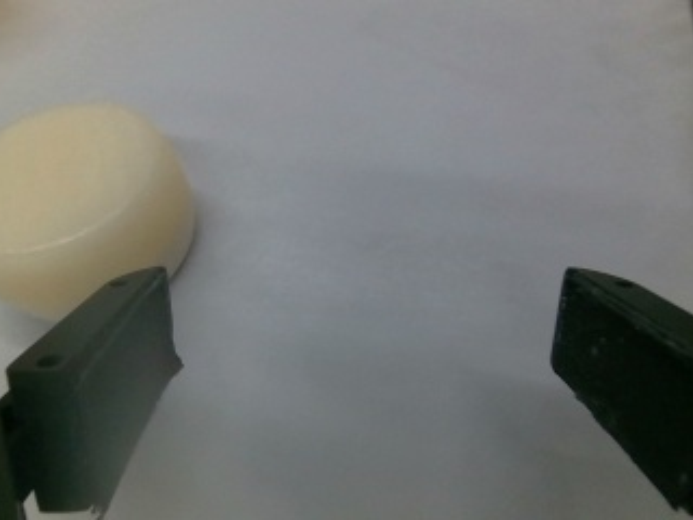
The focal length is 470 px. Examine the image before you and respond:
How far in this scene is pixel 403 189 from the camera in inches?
6.48

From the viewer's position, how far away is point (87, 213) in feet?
0.392

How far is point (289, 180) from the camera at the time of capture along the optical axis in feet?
0.554

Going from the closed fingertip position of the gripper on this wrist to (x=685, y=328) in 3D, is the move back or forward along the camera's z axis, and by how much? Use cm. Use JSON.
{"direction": "back", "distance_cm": 4.0}

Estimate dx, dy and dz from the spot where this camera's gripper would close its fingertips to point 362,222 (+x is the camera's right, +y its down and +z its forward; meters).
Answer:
(0.003, -0.019, 0.045)

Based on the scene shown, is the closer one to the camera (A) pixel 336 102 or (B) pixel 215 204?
(B) pixel 215 204

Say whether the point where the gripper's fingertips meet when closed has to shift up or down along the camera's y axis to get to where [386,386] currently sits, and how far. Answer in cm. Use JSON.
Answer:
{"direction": "down", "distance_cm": 2.8}

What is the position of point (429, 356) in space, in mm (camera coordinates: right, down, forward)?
(23, 27, 134)

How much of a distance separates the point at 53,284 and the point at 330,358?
7.6 cm

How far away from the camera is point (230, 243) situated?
0.511 feet

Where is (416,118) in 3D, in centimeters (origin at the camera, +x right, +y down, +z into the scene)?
(2.7, -5.5, 18.2)

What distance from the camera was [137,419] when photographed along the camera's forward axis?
7.7 centimetres

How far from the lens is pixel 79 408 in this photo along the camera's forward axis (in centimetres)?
6.1

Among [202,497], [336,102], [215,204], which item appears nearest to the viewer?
[202,497]

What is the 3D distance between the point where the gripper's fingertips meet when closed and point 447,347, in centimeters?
3.8

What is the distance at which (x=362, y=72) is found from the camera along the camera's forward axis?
19.8cm

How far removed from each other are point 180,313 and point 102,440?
0.260 ft

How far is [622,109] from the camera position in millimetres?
180

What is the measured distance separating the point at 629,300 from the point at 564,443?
5.6cm

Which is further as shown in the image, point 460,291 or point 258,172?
point 258,172

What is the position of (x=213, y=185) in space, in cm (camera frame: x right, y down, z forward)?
(-4.9, -2.7, 17.0)

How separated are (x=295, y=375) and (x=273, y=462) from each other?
0.023 m

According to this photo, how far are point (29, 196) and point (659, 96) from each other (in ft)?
0.712

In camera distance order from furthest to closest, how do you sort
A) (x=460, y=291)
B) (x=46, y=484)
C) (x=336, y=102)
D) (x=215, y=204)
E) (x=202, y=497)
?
(x=336, y=102) > (x=215, y=204) > (x=460, y=291) > (x=202, y=497) > (x=46, y=484)

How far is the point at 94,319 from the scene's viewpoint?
73mm

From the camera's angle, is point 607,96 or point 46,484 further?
point 607,96
